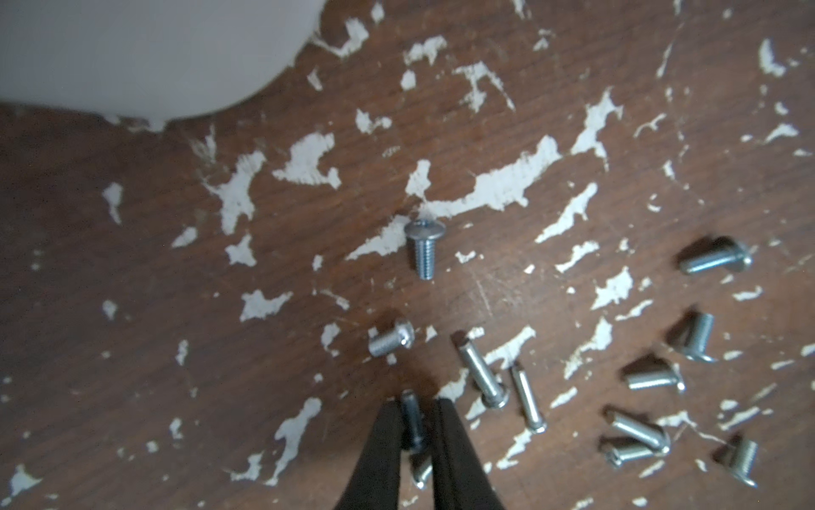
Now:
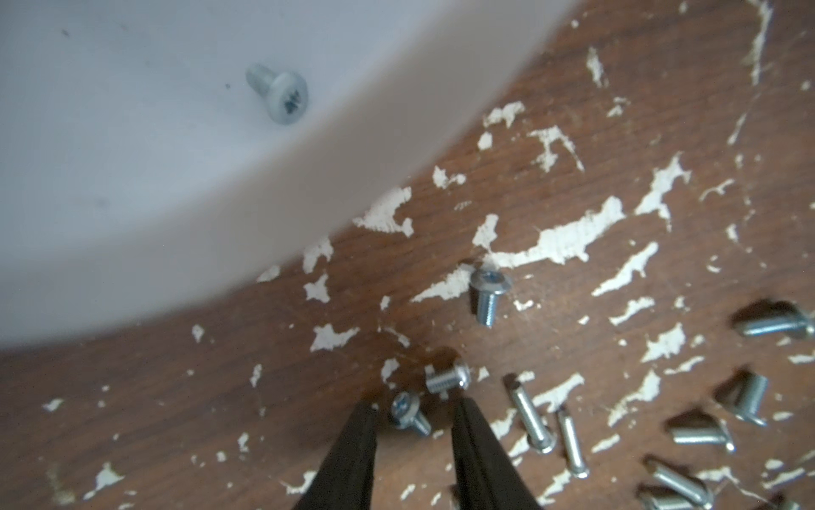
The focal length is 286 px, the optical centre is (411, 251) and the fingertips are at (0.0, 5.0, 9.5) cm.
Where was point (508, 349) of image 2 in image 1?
[455, 305]
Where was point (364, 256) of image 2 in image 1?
[289, 213]
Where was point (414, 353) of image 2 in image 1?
[355, 315]
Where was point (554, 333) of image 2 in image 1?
[500, 285]
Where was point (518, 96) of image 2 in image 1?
[438, 29]
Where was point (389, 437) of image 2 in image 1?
[337, 410]
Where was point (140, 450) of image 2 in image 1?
[57, 448]
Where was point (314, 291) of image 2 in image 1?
[238, 254]
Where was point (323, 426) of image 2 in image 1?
[263, 403]
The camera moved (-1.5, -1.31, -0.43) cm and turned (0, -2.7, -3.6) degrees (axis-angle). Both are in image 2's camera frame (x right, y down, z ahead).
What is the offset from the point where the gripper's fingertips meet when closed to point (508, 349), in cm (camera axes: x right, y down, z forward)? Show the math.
In image 1: (455, 305)
Lens distortion: small
With the camera's turn undone = (455, 305) rotated by (0, 2.7, 3.6) degrees = (465, 309)
Parallax in x = 465 - 508 = -43 px
Pixels from centre = 465 - 411 = 54 px
Depth = (focal length * move right - pixels from centre * move ahead) / parallax = (286 * (-1.5) - 54 * (-0.43)) / (-43) = (-429 - (-23.22)) / (-43) = -405.78 / (-43) = 9.4 cm
Right of the camera ~ 3.2 cm
Down from the camera ~ 3.0 cm
Offset = (right, down, depth) - fingertips = (3.2, 3.0, 9.4) - (0.0, 5.0, 9.5) = (3.2, -2.0, -0.1) cm
Between the fingers? no
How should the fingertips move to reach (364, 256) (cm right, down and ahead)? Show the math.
In image 1: (289, 213)
Lens distortion: small
With the camera's turn undone = (289, 213) rotated by (0, 2.7, 3.6) degrees = (307, 207)
Parallax in x = 307 - 364 = -57 px
Pixels from centre = 307 - 411 = -104 px
Depth = (focal length * move right - pixels from centre * move ahead) / parallax = (286 * (-1.5) - (-104) * (-0.43)) / (-57) = (-429 - 44.72) / (-57) = -473.72 / (-57) = 8.3 cm
Right of the camera = (x - centre x) * depth / focal length = (364 - 411) * 8.3 / 286 = -1.4 cm
Down from the camera = (y - centre y) * depth / focal length = (256 - 251) * 8.3 / 286 = 0.1 cm
Offset = (right, down, depth) - fingertips = (-1.4, 0.1, 8.3) - (0.0, 5.0, 9.5) = (-1.4, -4.9, -1.2) cm
Between the fingers? no
